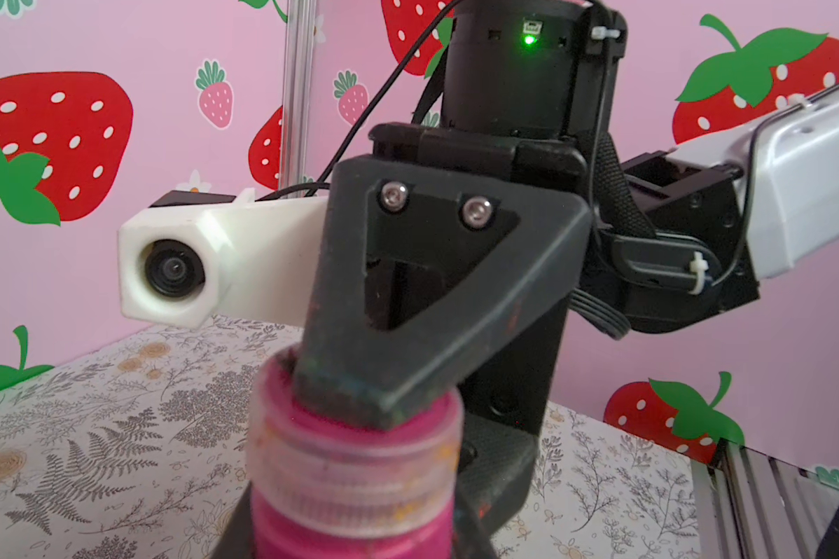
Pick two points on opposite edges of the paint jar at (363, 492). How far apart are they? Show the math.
Actual span ≈ 3.0 cm
Edges: (251, 482), (453, 500)
Span in the image = √((453 - 251)² + (500 - 482)²) = 203 px
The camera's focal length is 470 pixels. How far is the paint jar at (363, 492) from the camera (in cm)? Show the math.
Depth = focal length · actual span / span in the image = 470 · 3.0 / 203 = 6.9 cm
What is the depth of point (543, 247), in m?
0.10
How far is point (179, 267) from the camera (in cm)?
14.0
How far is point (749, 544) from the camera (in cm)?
47.0
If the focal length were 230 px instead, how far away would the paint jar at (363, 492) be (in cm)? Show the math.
Depth = focal length · actual span / span in the image = 230 · 3.0 / 203 = 3.4 cm
